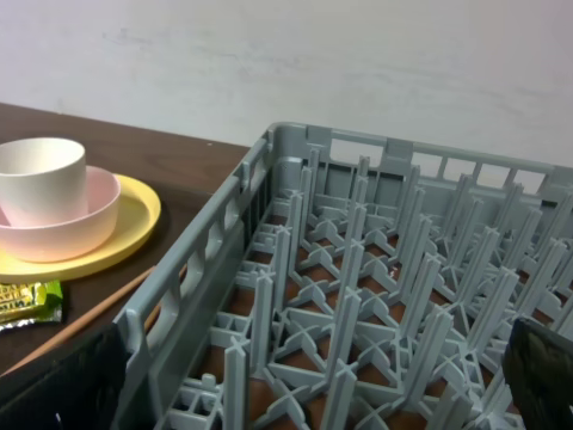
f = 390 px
If someone said the camera shows the white cup at (34, 157) on the gripper's right, would you disagree or agree?
Answer: Disagree
If I push the pale pink bowl at (55, 243) from its left side, will it move away from the centre or toward the centre of the photo?
Answer: Toward the centre
In a 1x2 grid whose cells are indexed by increasing x, which cell contains the pale pink bowl at (55, 243), column 1 or column 0?
Answer: Column 0
